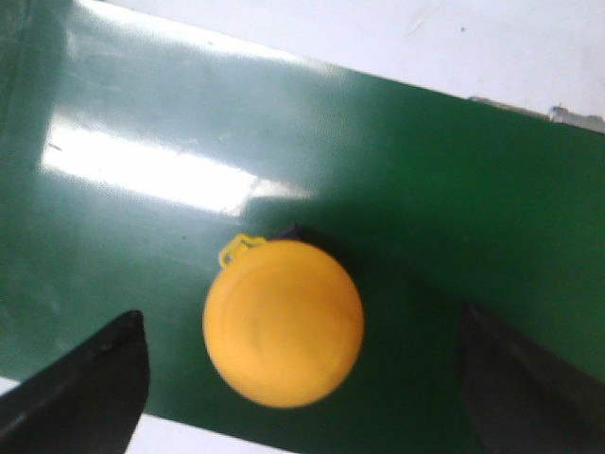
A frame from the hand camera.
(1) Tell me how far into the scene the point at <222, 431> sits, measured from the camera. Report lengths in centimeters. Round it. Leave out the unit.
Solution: 18
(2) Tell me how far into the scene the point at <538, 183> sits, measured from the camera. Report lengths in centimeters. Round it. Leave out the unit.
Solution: 19
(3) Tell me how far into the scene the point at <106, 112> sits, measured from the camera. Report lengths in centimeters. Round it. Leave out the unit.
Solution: 18
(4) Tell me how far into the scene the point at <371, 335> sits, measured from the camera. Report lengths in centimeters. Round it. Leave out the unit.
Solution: 18
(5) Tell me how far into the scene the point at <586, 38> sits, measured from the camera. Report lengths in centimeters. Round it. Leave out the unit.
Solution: 25
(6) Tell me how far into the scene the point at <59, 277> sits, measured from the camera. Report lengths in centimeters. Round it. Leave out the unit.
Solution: 18
